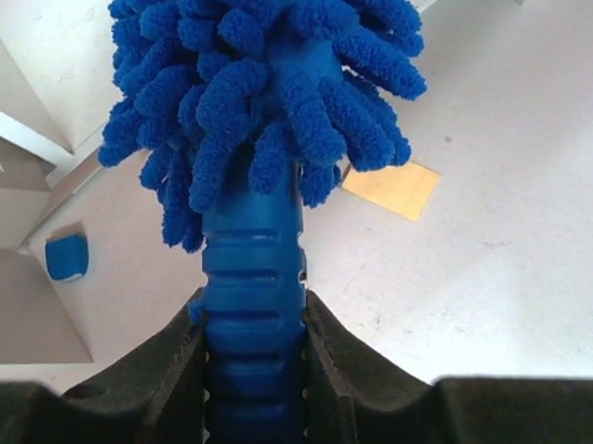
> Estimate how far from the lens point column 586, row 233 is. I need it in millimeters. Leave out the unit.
424
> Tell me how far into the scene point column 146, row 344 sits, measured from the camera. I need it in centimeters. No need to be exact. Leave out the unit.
10
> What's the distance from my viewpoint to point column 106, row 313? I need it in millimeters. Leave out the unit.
505
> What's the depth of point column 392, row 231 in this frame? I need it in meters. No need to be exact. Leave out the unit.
0.46
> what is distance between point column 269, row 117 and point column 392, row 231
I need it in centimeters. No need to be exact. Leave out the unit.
37
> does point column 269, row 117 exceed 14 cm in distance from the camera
no
